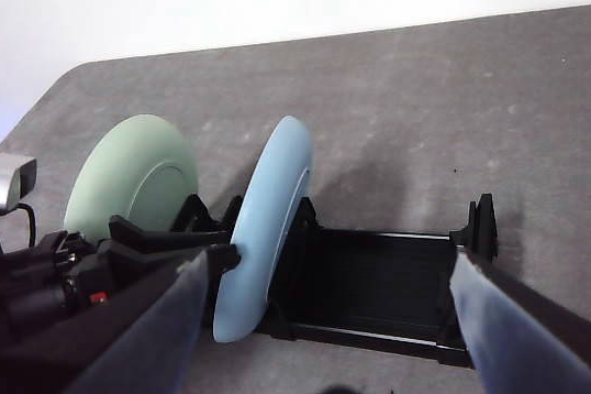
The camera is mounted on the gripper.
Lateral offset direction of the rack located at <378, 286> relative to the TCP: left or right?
right

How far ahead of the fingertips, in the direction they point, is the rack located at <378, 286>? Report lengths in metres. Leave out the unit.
0.283

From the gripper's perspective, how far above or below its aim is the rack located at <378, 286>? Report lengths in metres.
0.207 down

